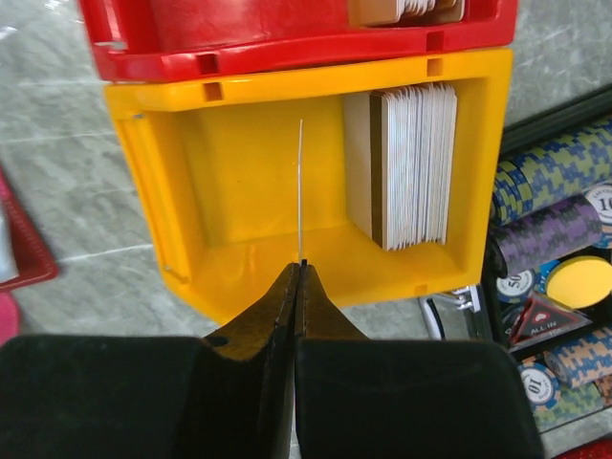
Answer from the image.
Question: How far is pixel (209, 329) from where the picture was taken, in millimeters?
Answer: 287 mm.

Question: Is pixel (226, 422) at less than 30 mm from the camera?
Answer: No.

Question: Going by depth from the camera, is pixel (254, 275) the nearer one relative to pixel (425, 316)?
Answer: Yes.

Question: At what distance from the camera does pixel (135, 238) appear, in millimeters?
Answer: 247 mm.

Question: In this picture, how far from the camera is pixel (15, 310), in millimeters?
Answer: 252 mm.

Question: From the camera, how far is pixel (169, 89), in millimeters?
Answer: 140 mm.

